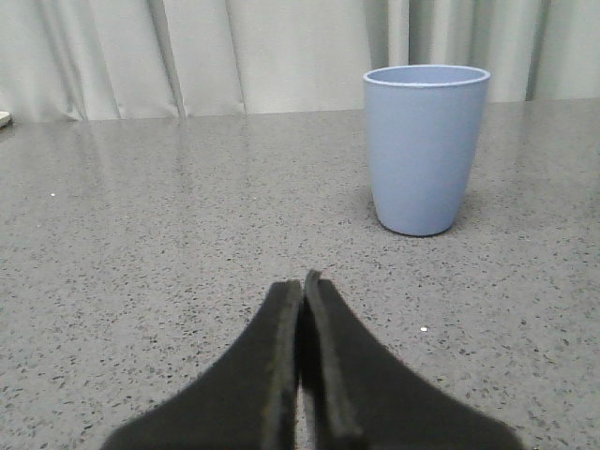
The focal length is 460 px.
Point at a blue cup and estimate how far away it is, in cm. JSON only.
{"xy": [427, 149], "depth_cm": 27.9}
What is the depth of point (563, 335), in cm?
22.1
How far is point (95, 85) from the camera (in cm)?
66.0
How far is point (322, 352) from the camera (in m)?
0.08
